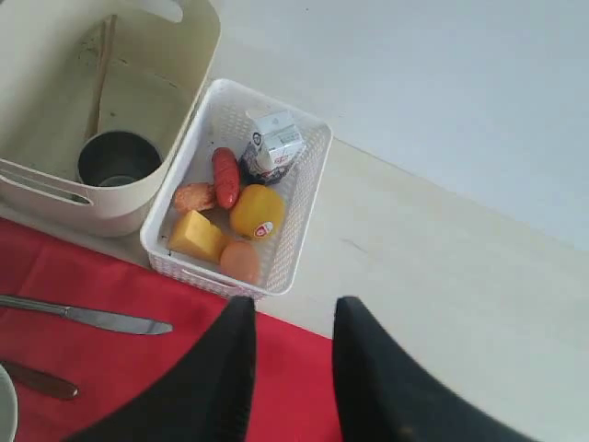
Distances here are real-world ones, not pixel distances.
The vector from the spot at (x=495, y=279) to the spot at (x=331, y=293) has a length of 23.7 centimetres.
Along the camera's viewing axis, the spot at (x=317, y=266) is 54.3 centimetres out.
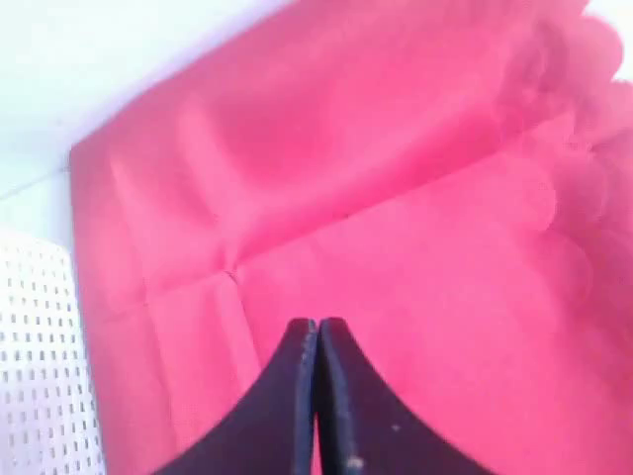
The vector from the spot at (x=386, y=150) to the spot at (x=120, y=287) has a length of 18.0 centimetres.
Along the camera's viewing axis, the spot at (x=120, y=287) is 29.9 centimetres out.
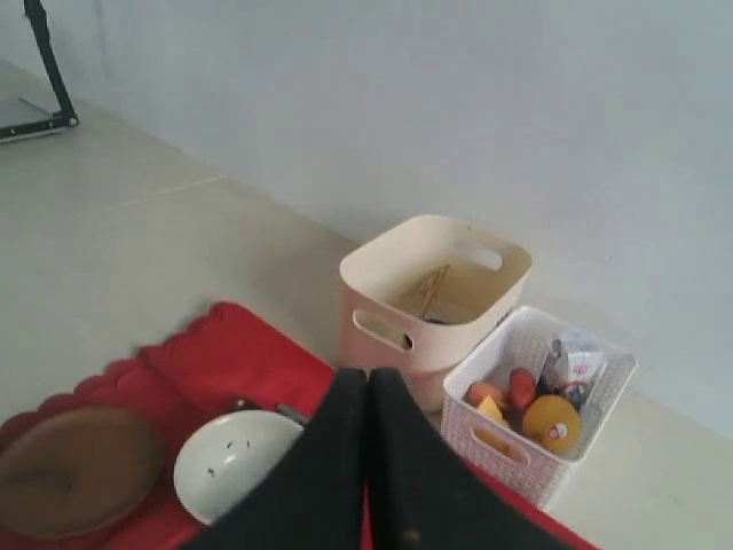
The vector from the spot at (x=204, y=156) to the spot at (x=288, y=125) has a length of 30.6 centimetres.
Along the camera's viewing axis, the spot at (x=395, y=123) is 84.4 centimetres out.
